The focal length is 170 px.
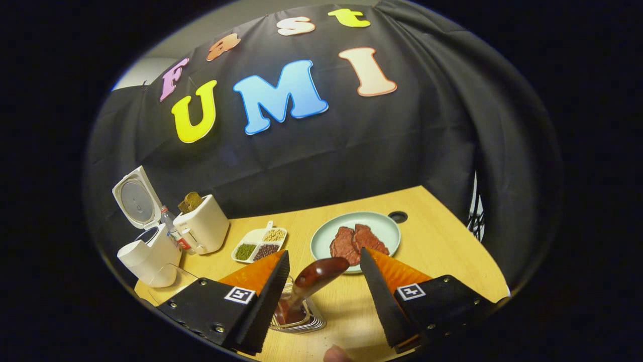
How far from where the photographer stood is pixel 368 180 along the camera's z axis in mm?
603

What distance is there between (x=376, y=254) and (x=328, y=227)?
282 mm

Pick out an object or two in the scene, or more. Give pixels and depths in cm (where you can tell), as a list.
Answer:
- white toaster (202, 226): 38.2 cm
- wooden table (442, 246): 22.4 cm
- dark wooden spoon (315, 277): 10.6 cm
- small clear holder (302, 325)
- cooker (146, 253)

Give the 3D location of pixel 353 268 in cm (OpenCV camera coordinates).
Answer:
(5.8, 17.7, 25.4)

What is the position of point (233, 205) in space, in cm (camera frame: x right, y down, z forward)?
(-43.7, 12.0, 70.3)

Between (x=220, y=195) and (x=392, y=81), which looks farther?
(x=220, y=195)

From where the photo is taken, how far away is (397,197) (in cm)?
44.8

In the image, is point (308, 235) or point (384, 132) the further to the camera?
point (384, 132)

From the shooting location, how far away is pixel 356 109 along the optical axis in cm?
51.2

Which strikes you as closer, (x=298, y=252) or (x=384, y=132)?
(x=298, y=252)

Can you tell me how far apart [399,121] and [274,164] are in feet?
1.71

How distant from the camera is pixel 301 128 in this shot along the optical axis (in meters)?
0.56

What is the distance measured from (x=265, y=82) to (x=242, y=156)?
36.6 cm

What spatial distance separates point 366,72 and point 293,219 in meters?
0.67

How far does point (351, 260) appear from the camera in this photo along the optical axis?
0.27 metres

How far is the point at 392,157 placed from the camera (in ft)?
1.83

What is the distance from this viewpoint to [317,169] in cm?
61.4

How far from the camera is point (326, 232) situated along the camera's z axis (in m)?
0.39
